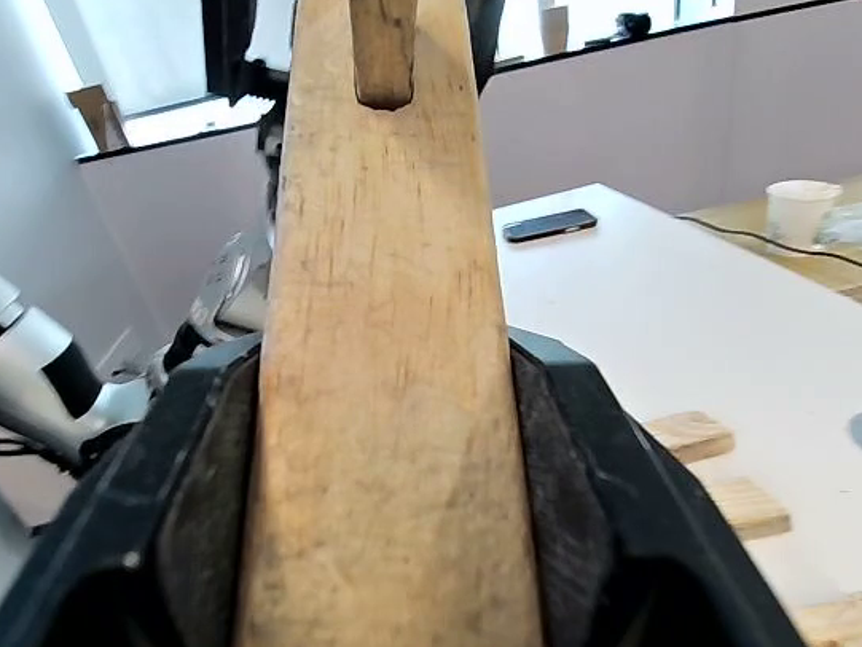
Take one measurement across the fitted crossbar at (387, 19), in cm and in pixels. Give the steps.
Physical size: about 1.3 cm
Edge pixels: (351, 19), (416, 19)
Size in pixels = 416 - 351 = 65 px
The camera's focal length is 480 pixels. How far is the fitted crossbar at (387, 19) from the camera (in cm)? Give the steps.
Depth = focal length * physical size / size in pixels = 480 * 1.3 / 65 = 9.6 cm
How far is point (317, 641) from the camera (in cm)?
6.5
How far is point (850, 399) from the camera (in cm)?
39.9
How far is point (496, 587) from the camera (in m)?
0.07
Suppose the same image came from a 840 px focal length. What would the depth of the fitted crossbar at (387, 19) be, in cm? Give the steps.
Depth = focal length * physical size / size in pixels = 840 * 1.3 / 65 = 16.8 cm
